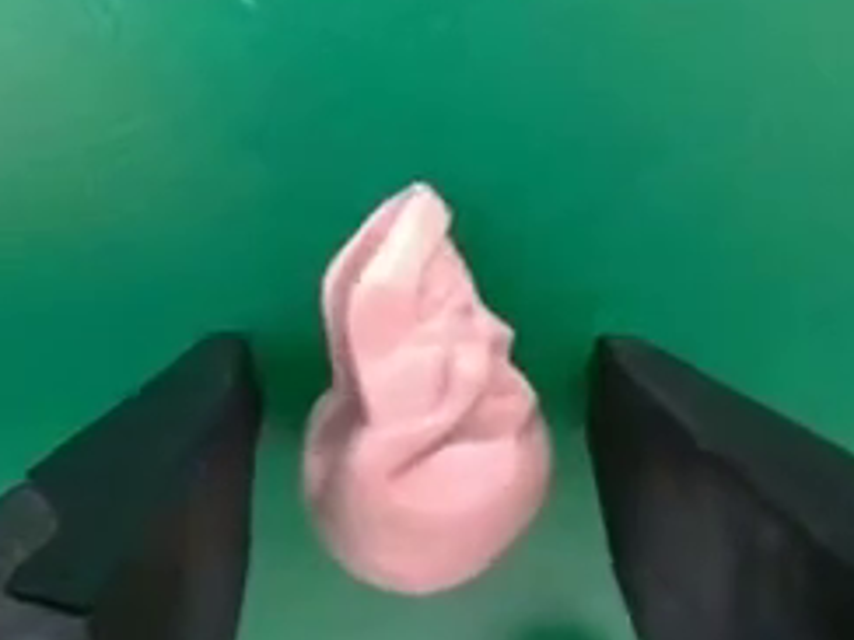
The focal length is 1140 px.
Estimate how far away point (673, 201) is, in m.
0.118
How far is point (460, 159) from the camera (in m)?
0.116
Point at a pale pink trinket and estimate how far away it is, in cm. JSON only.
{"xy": [418, 414], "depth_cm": 9.6}
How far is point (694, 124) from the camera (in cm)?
11.8
